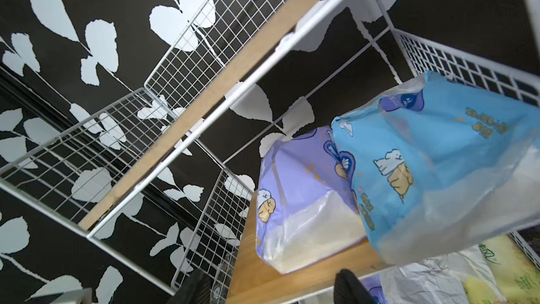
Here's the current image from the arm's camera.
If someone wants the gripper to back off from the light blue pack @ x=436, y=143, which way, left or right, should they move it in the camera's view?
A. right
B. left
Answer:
B
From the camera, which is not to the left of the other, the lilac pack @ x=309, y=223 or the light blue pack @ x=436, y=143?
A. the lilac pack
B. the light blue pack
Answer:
B
